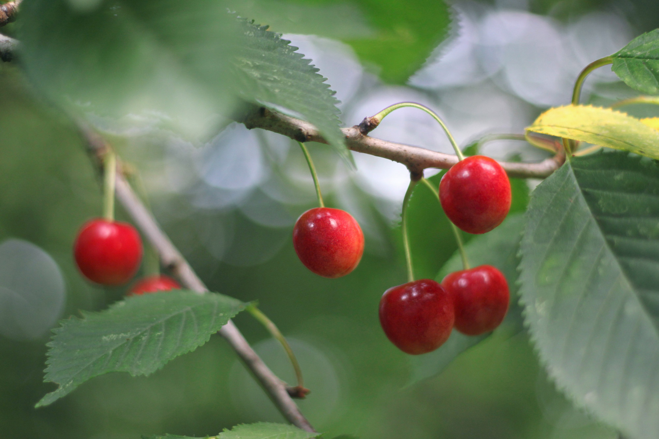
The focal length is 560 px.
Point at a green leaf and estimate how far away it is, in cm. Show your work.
Pixel: (133, 335)
Edges: (46, 369), (240, 302)
Size in the image = √((240 - 46)² + (369 - 302)²) = 205 px
Physical size ≈ 5.2 cm
Depth = focal length · physical size / size in the image = 560 · 5.2 / 205 = 14.2 cm
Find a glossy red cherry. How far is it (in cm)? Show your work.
Pixel: (475, 194)
Edges: (473, 155), (477, 233)
Size in the image = √((477 - 473)² + (233 - 155)²) = 78 px
Physical size ≈ 1.8 cm
Depth = focal length · physical size / size in the image = 560 · 1.8 / 78 = 12.9 cm
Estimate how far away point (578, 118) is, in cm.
13.0
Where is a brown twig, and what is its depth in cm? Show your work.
Pixel: (381, 146)
Edges: (233, 117), (549, 175)
Size in the image = √((549 - 233)² + (175 - 117)²) = 321 px
Physical size ≈ 7.6 cm
Depth = focal length · physical size / size in the image = 560 · 7.6 / 321 = 13.3 cm
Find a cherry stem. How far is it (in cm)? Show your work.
Pixel: (404, 229)
Edges: (407, 281), (410, 180)
Size in the image = √((410 - 407)² + (281 - 180)²) = 101 px
Physical size ≈ 2.9 cm
Depth = focal length · physical size / size in the image = 560 · 2.9 / 101 = 16.1 cm
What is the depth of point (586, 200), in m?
0.121
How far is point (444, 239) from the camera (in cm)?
20.7
